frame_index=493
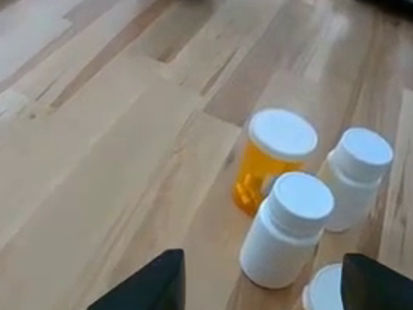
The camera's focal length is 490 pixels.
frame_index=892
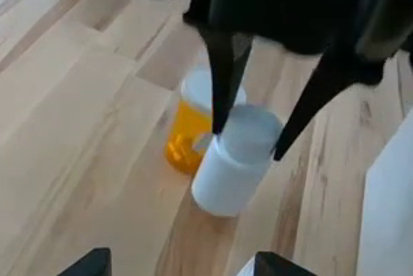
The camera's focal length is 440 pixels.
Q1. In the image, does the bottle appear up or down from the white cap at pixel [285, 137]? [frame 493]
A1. Down

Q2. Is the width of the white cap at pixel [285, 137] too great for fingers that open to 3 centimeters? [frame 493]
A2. Yes

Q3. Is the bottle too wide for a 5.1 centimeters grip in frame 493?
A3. No

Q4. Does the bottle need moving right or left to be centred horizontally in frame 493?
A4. Left

